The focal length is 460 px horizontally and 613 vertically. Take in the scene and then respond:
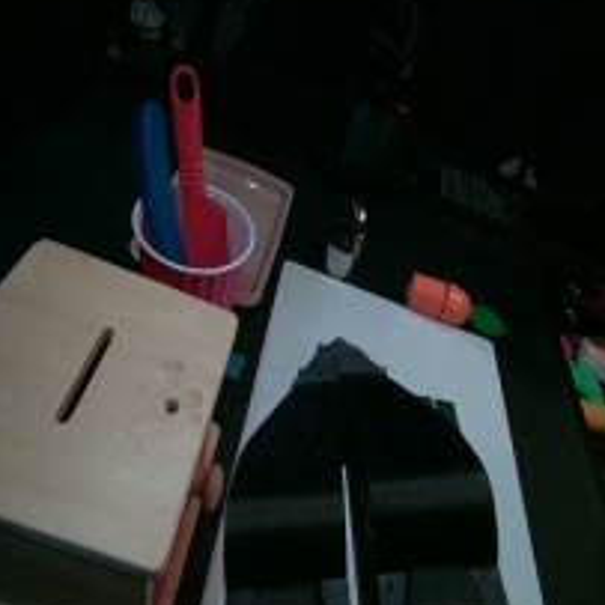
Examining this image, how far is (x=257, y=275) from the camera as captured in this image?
64.0 centimetres

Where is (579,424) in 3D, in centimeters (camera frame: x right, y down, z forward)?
(38.3, 12.7, 61.5)

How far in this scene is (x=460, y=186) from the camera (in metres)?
1.056

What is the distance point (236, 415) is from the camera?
19.51 inches

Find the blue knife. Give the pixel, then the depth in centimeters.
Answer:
(162,162), 46.3 centimeters

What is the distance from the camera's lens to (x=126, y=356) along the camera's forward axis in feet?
1.125

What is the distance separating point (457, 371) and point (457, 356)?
24 mm

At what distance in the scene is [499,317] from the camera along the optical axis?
2.374ft

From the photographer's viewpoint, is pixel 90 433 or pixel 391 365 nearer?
pixel 90 433

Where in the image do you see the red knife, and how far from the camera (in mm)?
(198,141), 482 mm

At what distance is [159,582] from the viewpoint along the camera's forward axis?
33.7 cm

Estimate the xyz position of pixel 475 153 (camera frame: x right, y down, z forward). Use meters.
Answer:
(0.427, -0.276, 1.111)

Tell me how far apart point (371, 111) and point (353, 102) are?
35 millimetres

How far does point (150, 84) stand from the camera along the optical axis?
92.5 centimetres

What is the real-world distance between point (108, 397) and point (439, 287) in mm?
482

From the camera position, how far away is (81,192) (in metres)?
0.673

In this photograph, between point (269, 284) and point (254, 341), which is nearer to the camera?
point (254, 341)

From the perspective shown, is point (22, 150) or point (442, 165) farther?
point (442, 165)

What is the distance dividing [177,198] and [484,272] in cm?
54.8
